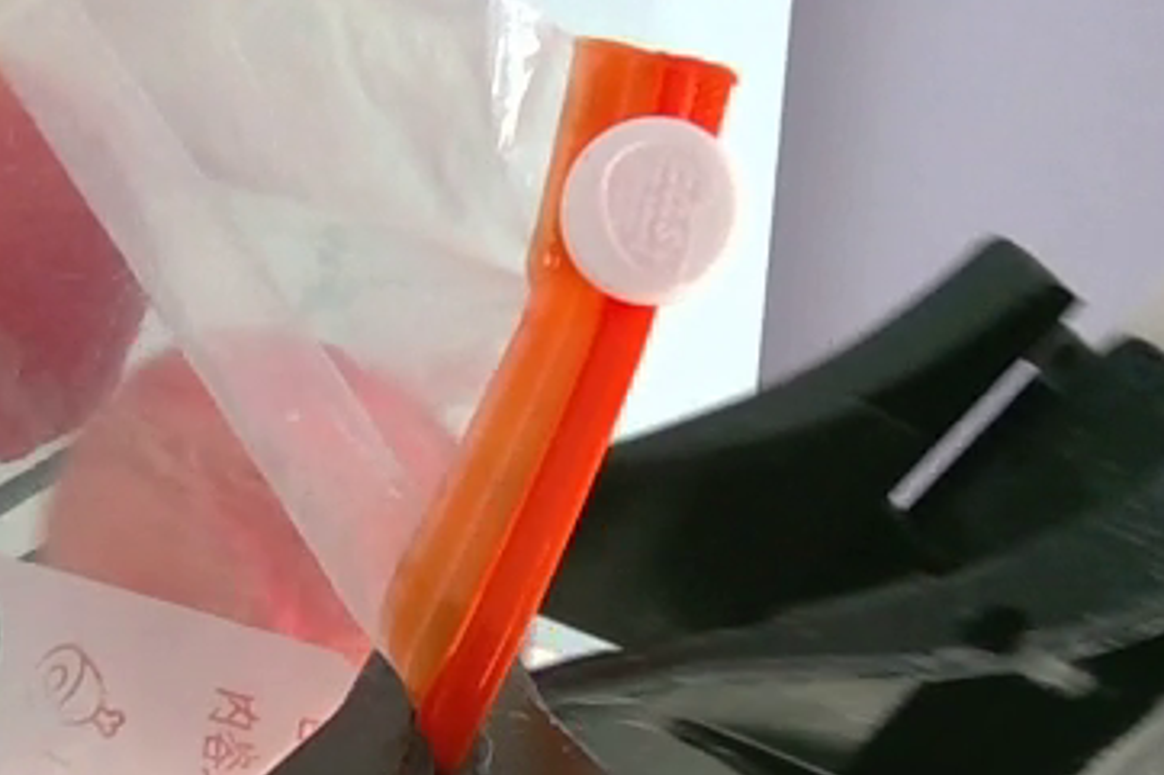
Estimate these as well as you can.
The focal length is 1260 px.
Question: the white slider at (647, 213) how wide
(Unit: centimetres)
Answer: 1.3 cm.

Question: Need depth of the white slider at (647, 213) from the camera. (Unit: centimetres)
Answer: 9.7 cm.

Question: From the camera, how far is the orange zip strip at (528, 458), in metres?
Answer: 0.101 m.

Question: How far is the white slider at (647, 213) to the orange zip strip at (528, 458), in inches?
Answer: 0.8 in.

